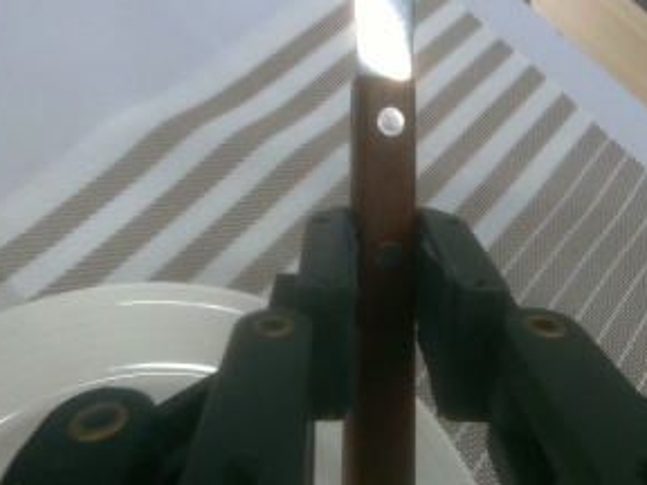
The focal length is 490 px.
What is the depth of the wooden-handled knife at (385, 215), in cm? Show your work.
Actual size ≈ 1.1 cm
Edges: (354, 215), (415, 215)
Size in pixels = 415 − 354 = 61 px
Distance from the camera = focal length × actual size ÷ size in pixels = 490 × 1.1 ÷ 61 = 8.8 cm
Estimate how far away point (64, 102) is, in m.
0.206
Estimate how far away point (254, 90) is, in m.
0.226
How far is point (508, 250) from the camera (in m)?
0.224
